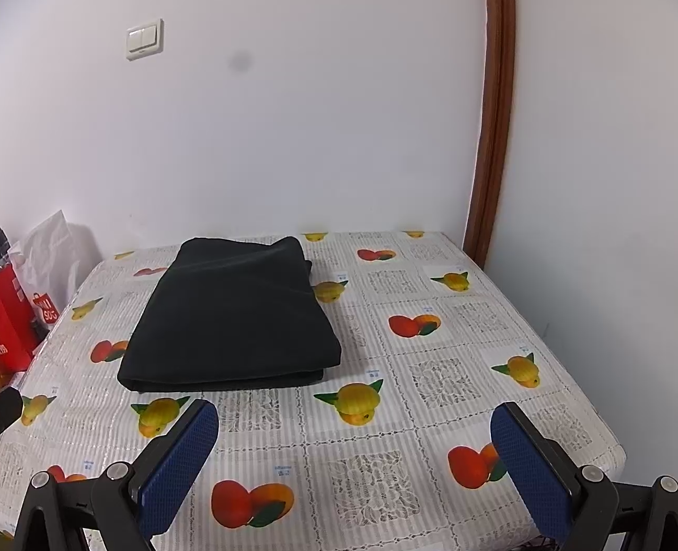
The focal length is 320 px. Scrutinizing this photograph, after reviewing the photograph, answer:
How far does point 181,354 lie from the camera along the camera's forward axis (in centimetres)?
35.7

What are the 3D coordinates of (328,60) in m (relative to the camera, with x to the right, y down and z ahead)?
(-0.028, -0.469, 0.596)

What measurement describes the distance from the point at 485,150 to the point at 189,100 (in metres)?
0.699

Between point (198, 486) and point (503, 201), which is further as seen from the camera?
point (503, 201)

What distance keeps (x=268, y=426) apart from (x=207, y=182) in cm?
57.1

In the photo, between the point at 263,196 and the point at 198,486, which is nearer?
the point at 198,486

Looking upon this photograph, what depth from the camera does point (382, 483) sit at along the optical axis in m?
0.273

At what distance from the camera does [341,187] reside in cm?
75.0

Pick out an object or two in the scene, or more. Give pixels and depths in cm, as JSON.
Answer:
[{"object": "dark folded garment", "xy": [238, 321], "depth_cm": 39.5}, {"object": "table", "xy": [358, 473], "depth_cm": 28.4}]

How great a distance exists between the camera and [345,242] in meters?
0.755

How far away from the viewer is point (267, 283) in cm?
46.0

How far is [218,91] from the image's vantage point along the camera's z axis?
23.23 inches

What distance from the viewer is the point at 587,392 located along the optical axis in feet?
1.506

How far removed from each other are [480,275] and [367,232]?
0.301 m

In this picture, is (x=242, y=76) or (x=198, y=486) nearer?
(x=198, y=486)

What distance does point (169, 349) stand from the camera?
360 millimetres

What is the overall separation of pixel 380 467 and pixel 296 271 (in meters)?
0.301

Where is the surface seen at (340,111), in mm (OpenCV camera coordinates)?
(0, -367, 659)
